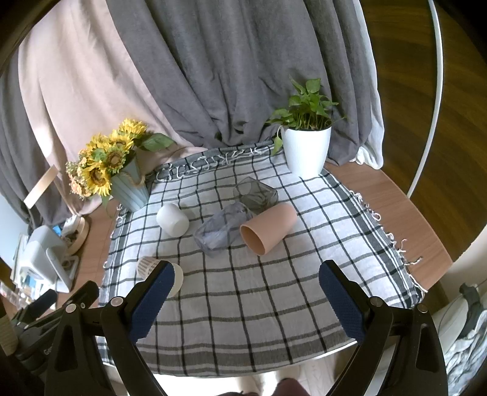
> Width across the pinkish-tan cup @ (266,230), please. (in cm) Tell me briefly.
Looks like 6.4 cm.
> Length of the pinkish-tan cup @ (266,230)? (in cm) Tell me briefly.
It's 12.1 cm long.
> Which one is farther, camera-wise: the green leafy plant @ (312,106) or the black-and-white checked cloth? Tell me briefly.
The green leafy plant lies farther out.
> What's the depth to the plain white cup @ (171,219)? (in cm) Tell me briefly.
Around 40.7 cm.
